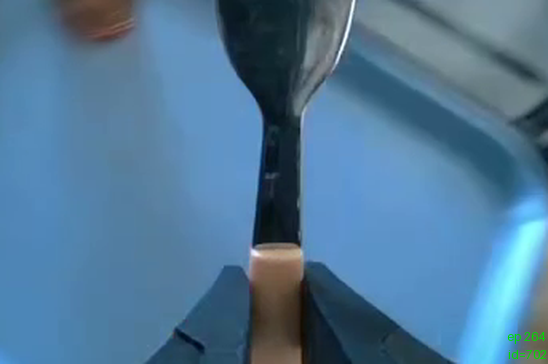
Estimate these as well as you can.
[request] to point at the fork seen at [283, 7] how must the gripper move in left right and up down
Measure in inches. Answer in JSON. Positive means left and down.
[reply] {"left_in": 0.0, "down_in": -2.2}
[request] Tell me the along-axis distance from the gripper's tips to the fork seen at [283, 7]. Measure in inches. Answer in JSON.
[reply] {"value_in": 0.4}
